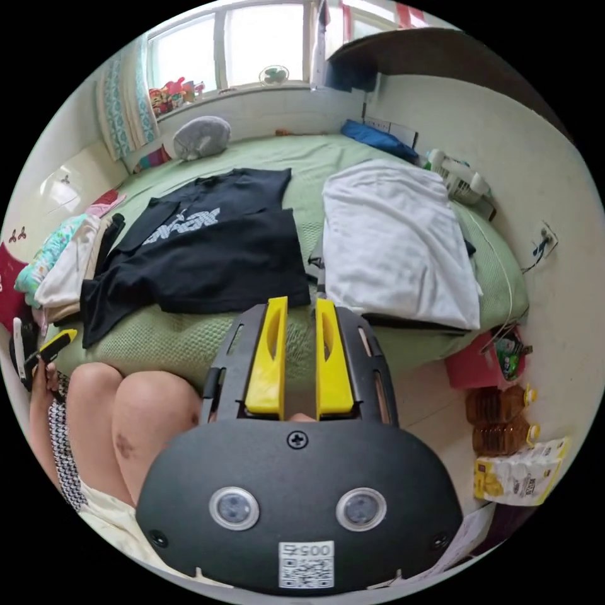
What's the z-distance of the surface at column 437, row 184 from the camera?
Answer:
0.258 m.
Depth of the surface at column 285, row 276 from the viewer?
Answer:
0.229 m.
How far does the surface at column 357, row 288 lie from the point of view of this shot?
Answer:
0.192 m.
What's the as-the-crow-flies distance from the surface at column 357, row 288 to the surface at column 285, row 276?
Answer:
0.094 m.
